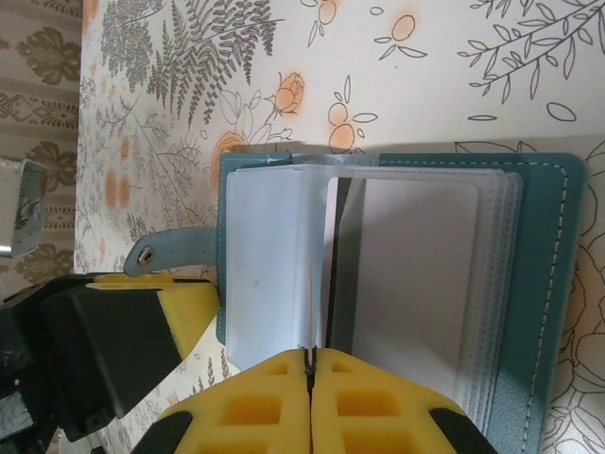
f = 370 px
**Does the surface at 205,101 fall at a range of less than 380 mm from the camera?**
yes

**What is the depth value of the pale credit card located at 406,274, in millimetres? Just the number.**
106

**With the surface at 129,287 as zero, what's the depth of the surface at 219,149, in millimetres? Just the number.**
33

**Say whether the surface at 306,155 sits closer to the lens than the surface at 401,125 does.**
no

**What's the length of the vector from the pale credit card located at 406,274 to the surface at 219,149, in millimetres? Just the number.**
139

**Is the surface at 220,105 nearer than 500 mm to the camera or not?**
yes

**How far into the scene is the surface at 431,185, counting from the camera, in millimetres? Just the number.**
101

